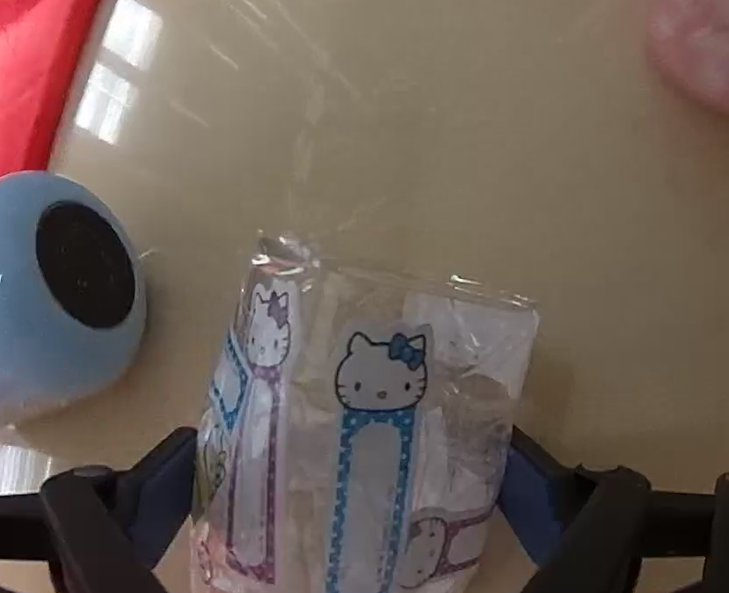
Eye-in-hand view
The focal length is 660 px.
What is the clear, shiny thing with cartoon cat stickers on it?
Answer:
A clear plastic-wrapped item
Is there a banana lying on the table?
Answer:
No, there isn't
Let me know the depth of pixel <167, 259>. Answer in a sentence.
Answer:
The depth is 21.1 cm.
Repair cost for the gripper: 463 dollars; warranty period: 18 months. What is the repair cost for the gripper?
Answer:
463 dollars
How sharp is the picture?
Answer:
The picture is somewhat soft and slightly blurry, though the main shapes are clear.
